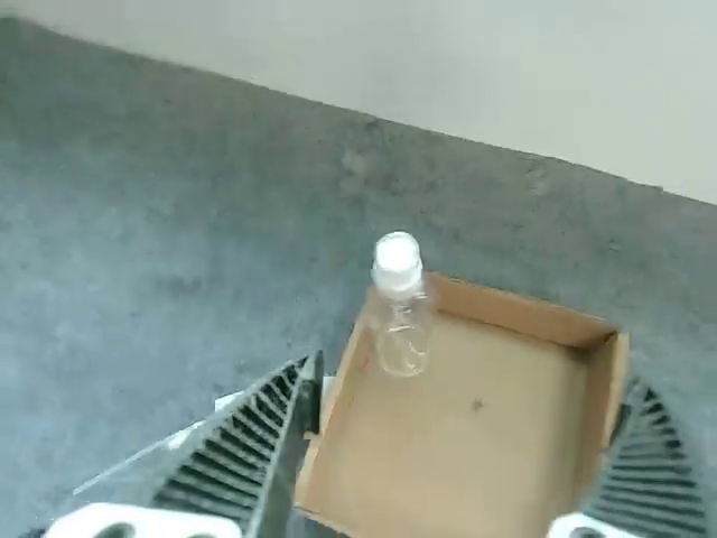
Give me the range from the camera to the box seen at 482,450.
a: 0.088 metres b: 0.047 metres c: 0.165 metres d: 0.307 metres
-> d: 0.307 metres
How far off is point 45,443 from whoever took this picture?
a: 0.140 metres b: 0.215 metres c: 0.510 metres d: 0.331 metres
-> d: 0.331 metres
the camera and point 401,265 more than 0.4 metres apart?
a: Yes b: No
-> b: No
farther from camera: point 632,225 or point 291,110?
a: point 291,110 b: point 632,225
-> a: point 291,110
What distance separates point 652,316 from the camera?
a: 0.551 metres b: 0.337 metres c: 0.901 metres
-> b: 0.337 metres
Tell me which of point 30,45 and point 142,353 is more distant from the lens.
a: point 142,353 b: point 30,45
-> b: point 30,45
